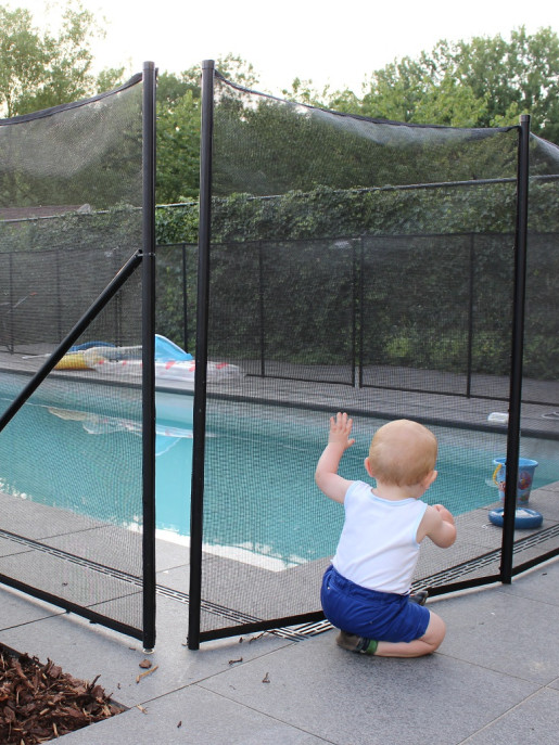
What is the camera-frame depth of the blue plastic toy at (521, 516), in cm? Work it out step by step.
Opposite edges: (488, 518), (543, 518)
Real size across the view ≈ 32.0 cm
Apparent size = 543 − 488 = 55 px
Focal length ≈ 830 px
Distance = focal length × real size ÷ apparent size = 830 × 32.0 ÷ 55 = 482.9 cm
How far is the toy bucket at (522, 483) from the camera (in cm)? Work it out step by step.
Opposite edges: (519, 457), (519, 506)
Real size across the view ≈ 29.1 cm
Apparent size = 506 − 457 = 49 px
Distance = focal length × real size ÷ apparent size = 830 × 29.1 ÷ 49 = 492.9 cm
